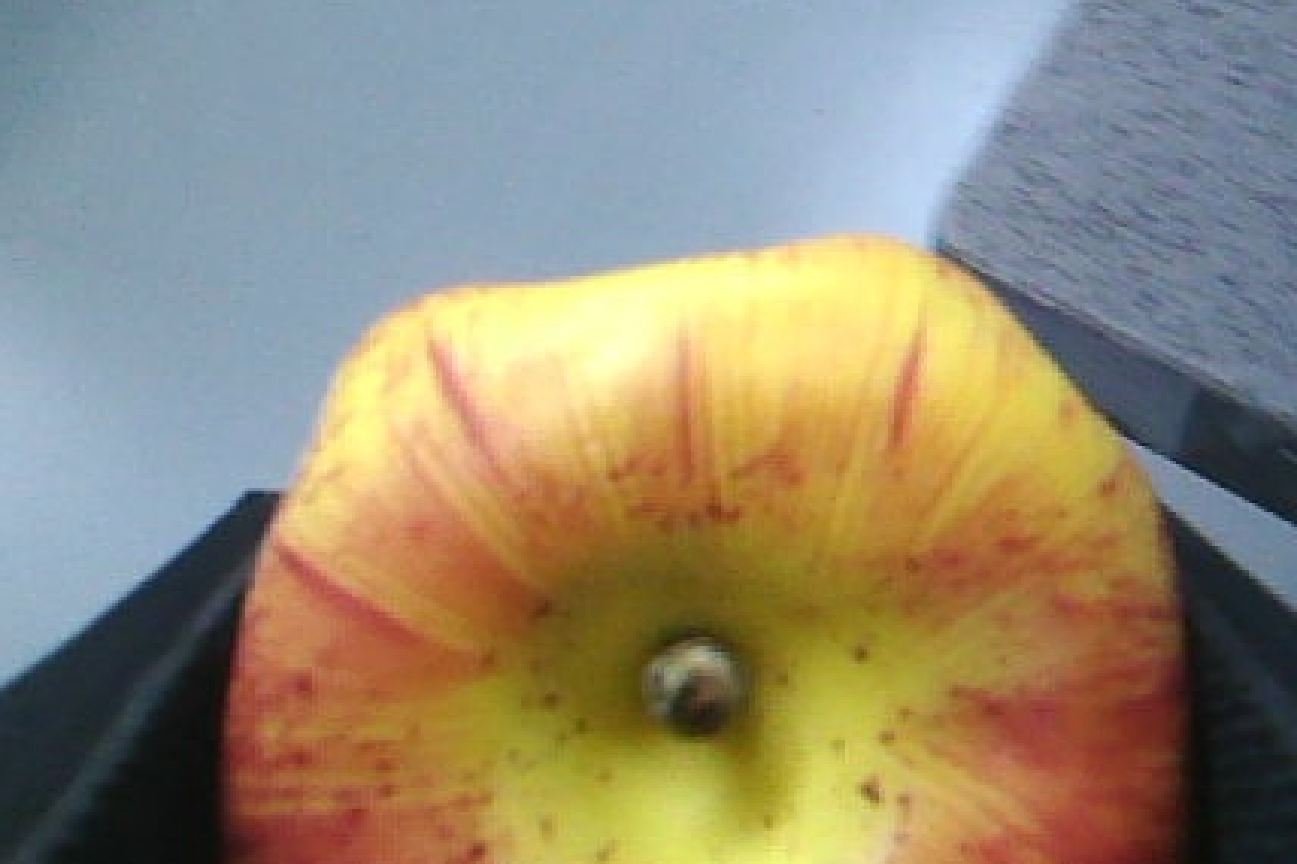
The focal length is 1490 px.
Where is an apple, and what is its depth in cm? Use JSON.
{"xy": [710, 629], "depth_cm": 9.4}
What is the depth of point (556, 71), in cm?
143.0
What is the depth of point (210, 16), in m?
1.49
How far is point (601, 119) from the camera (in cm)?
139.7
